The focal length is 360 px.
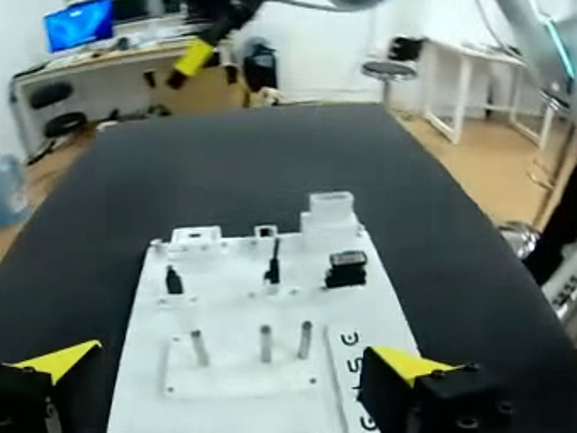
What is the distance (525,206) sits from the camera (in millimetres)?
1818

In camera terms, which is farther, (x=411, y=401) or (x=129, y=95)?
(x=129, y=95)

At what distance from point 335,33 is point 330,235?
279.4cm

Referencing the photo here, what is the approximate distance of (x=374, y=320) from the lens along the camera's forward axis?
310 mm

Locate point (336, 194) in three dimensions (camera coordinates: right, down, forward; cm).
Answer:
(5.1, -2.3, 37.4)

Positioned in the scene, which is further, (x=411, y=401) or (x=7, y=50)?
(x=7, y=50)

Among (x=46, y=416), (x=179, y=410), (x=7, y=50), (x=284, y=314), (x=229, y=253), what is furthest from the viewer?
(x=7, y=50)

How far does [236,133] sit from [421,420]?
68.2cm

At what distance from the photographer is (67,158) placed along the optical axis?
2132 millimetres

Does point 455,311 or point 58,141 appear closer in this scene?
point 455,311

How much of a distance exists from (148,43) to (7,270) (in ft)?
8.222

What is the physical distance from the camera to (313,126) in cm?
73.0

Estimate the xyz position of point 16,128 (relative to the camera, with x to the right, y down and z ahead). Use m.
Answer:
(-2.030, -0.690, 2.072)

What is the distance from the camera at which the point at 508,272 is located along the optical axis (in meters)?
0.360

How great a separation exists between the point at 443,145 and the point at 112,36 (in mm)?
2775

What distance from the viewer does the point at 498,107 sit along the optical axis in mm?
2890

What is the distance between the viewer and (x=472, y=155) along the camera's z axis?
2344mm

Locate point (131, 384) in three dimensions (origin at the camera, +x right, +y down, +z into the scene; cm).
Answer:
(-12.3, 13.8, 24.7)

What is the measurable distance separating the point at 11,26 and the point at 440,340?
3.076 meters

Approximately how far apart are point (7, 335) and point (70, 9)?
3.068m

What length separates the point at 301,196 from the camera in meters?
0.497

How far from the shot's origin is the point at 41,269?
36.1 centimetres

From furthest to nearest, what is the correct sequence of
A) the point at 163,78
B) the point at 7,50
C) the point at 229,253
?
the point at 7,50, the point at 163,78, the point at 229,253
